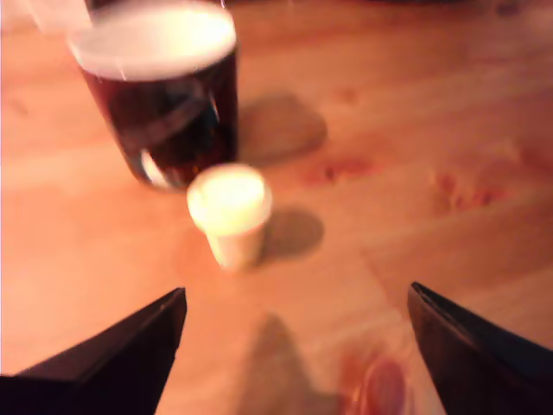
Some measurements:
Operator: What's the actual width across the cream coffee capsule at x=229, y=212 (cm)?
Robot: 3.4cm
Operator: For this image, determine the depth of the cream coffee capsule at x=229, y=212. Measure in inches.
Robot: 6.3in
